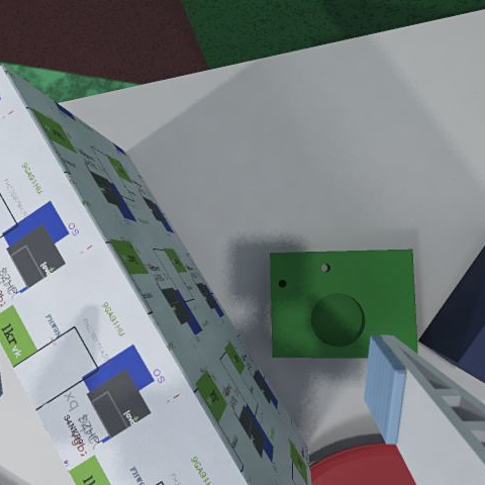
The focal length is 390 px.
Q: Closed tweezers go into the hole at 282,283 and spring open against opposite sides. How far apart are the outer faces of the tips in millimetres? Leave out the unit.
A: 6
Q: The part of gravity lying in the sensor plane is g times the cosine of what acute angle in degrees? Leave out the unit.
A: 82
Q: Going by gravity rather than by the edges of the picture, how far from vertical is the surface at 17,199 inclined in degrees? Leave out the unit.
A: 90
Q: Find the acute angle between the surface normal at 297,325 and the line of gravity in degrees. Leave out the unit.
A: 0
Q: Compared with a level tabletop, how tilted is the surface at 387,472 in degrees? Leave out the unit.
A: 0
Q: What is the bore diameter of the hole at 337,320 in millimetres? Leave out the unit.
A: 36
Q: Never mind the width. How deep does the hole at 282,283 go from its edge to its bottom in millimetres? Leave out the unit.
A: 8
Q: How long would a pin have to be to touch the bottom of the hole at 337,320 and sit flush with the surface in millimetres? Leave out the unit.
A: 12
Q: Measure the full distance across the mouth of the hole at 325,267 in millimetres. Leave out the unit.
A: 6
